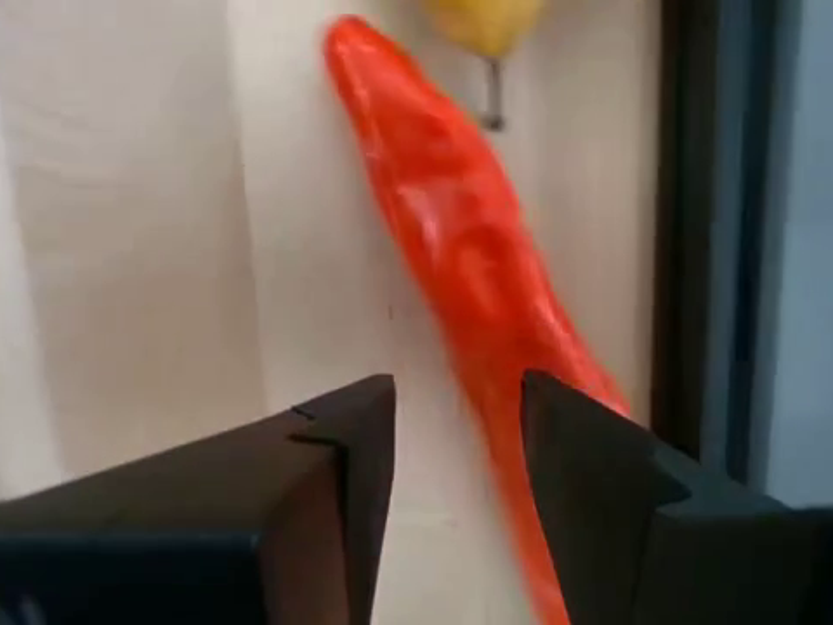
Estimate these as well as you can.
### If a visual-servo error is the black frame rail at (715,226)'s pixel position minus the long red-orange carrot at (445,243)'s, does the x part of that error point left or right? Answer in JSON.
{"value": "right"}

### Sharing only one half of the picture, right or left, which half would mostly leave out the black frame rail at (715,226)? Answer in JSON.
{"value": "left"}

